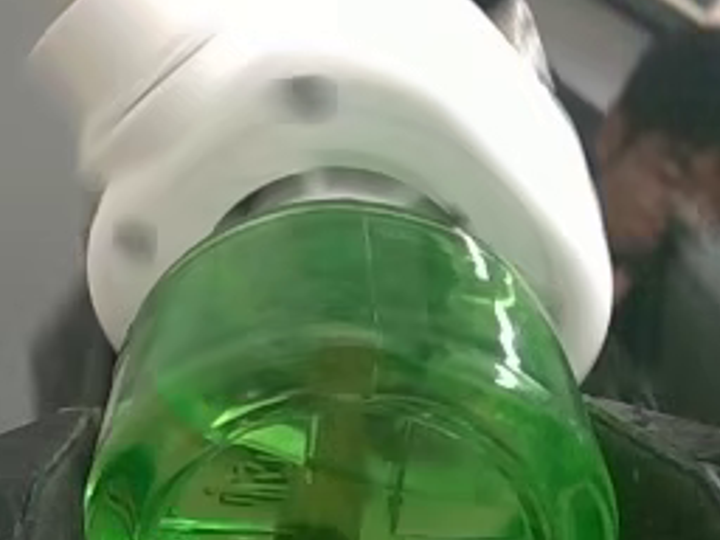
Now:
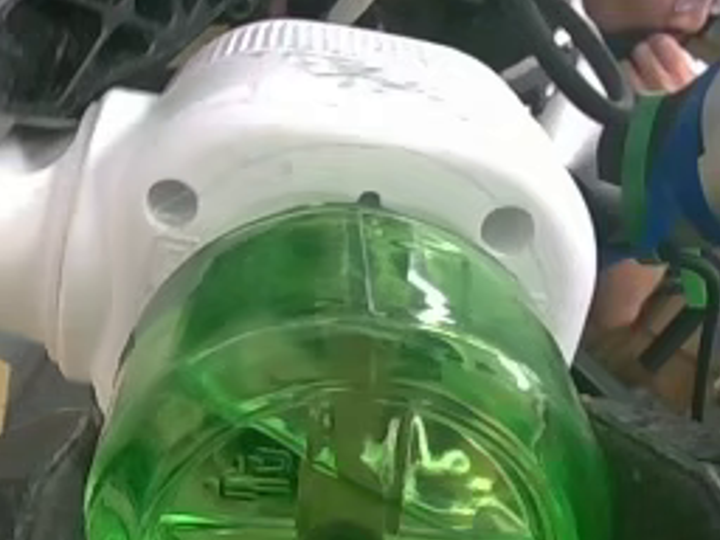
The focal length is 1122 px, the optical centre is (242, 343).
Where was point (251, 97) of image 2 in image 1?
moved
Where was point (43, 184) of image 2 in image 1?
moved
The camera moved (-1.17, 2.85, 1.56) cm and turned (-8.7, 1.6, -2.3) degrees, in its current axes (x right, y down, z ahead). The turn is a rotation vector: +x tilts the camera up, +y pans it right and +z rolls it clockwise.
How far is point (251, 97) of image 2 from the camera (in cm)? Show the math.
Match in image 1: it moved, so can't triangulate
Depth ≈ 11.2 cm
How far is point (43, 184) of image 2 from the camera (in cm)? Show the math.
Match in image 1: it moved, so can't triangulate
Depth ≈ 13.9 cm
